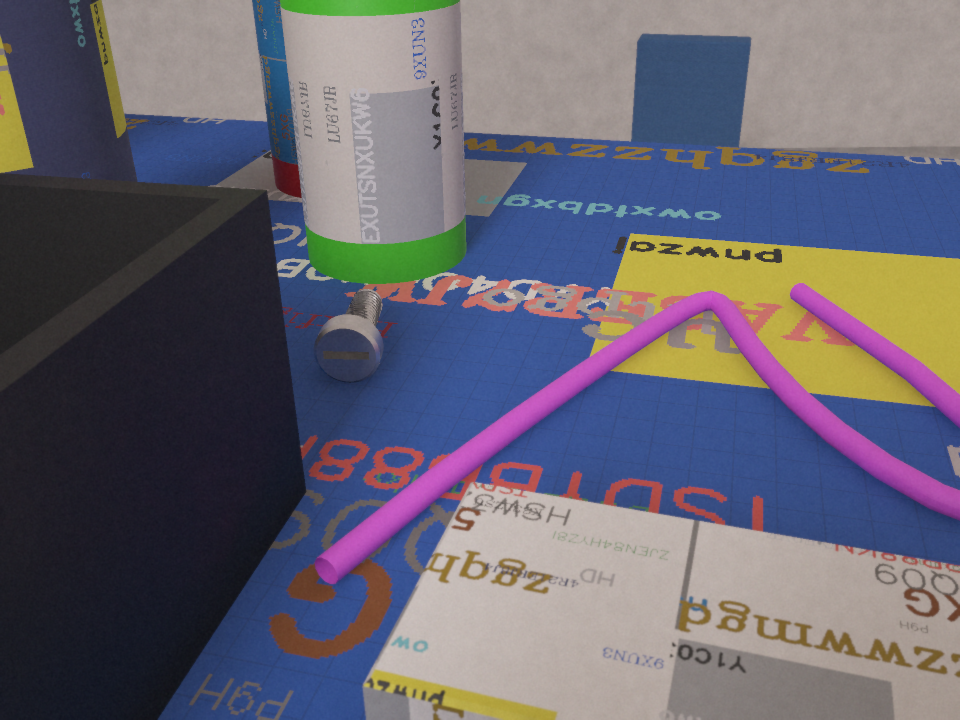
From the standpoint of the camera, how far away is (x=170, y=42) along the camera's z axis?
3.26 metres

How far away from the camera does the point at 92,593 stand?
0.475 ft

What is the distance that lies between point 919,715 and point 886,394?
0.506ft

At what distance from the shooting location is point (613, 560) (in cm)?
14.8

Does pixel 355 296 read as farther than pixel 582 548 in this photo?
Yes

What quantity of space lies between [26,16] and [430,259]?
0.477ft

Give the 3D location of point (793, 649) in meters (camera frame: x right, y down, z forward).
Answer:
(0.044, 0.040, 0.131)

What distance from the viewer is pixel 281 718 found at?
0.549ft

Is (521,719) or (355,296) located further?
(355,296)

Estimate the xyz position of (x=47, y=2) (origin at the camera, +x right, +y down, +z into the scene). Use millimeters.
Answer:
(-110, -91, 240)

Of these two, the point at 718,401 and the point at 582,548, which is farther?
the point at 718,401

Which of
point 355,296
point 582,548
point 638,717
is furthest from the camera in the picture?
point 355,296

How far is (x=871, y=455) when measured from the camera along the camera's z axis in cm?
22.5

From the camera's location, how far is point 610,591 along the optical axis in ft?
0.47

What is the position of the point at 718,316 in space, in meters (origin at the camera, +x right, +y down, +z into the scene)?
(0.075, -0.014, 0.298)

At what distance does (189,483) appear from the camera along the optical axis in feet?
0.56

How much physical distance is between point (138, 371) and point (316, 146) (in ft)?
0.59

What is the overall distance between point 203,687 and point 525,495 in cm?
7.0

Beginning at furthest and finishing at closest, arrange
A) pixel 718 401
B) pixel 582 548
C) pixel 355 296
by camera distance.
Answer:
pixel 355 296
pixel 718 401
pixel 582 548

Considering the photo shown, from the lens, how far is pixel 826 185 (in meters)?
0.42

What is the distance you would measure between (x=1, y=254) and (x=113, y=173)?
74 millimetres

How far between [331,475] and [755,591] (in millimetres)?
119

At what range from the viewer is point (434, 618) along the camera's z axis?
0.452 ft
